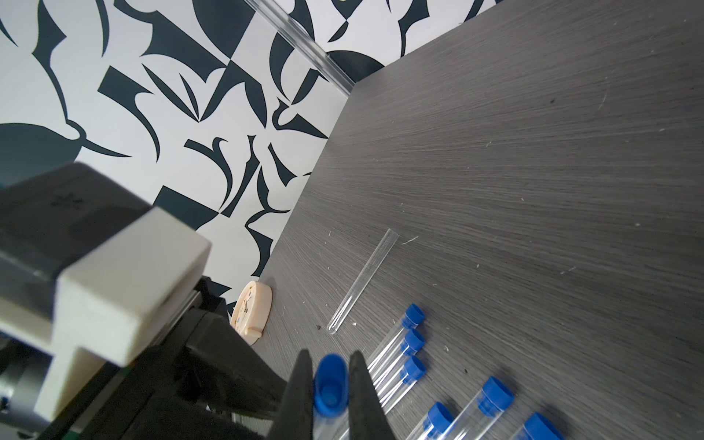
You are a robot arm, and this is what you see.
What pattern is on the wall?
It has bold, dark abstract curved shapes on a white background.
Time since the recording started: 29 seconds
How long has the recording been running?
It has been running for 29 seconds.
Are the camera and the spot at pixel <281, 355> less than 300 mm apart?
No.
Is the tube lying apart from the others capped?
No, it has no cap on it.
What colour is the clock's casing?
Cream or pale peach
